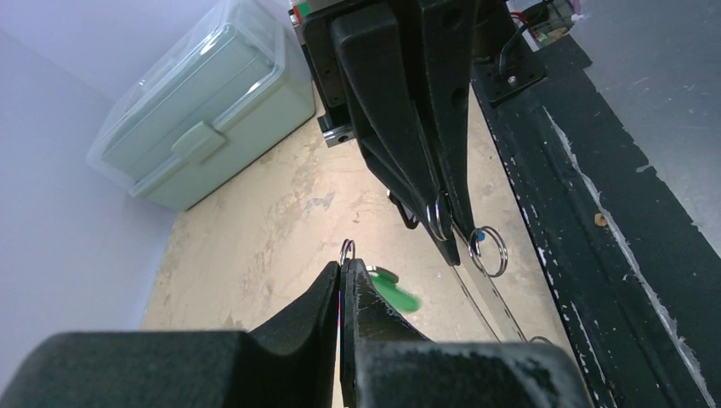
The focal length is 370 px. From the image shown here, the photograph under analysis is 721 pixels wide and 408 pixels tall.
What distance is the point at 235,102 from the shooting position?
638 millimetres

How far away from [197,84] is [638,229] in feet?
2.068

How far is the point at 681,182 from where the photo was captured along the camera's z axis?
289mm

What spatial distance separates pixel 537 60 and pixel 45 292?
83.9 centimetres

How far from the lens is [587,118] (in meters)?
0.363

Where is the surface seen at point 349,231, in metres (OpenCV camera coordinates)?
(-0.022, 0.033, 0.488)

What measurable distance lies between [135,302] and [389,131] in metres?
0.783

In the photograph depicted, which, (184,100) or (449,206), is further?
(184,100)

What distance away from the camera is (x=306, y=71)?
0.753 metres

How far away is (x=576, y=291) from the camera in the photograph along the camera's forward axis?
298 millimetres

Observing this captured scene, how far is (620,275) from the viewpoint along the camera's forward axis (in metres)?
0.284

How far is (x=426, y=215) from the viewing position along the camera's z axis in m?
0.169

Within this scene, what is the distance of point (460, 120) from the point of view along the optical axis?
0.152m

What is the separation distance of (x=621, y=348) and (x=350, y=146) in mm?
430

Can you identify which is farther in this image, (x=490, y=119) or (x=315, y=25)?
(x=490, y=119)

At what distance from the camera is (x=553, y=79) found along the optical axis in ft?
1.347

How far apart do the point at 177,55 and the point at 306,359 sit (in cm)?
75.1

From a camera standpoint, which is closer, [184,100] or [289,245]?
[289,245]

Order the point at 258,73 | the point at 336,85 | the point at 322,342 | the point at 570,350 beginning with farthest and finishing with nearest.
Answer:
the point at 258,73 → the point at 570,350 → the point at 336,85 → the point at 322,342

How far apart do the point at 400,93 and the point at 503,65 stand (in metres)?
0.378

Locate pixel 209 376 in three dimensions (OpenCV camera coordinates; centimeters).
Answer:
(-1.4, 1.5, 3.2)

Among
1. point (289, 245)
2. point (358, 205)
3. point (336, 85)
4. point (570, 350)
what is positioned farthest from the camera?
point (289, 245)

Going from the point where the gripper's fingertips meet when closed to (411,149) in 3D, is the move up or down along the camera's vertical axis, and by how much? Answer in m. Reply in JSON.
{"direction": "up", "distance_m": 0.048}

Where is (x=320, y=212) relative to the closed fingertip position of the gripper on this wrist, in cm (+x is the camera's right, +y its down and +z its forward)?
(-6.0, -1.6, 39.4)

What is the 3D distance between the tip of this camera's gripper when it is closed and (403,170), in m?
0.047

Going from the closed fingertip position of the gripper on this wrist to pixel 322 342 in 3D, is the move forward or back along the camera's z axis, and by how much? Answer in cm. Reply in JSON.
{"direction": "back", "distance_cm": 7.1}

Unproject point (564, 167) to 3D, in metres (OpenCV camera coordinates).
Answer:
(0.193, -0.038, 0.354)
